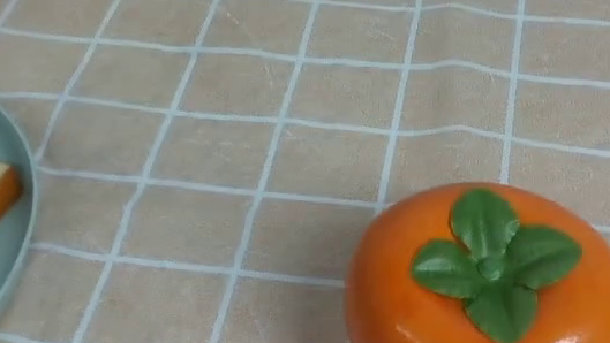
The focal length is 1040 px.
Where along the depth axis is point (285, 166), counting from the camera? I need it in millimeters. 429
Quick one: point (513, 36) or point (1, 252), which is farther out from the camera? point (513, 36)
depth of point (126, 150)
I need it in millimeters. 442
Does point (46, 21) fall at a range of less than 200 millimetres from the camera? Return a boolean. false
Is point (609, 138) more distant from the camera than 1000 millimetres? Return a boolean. false
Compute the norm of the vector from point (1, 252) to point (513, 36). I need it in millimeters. 238
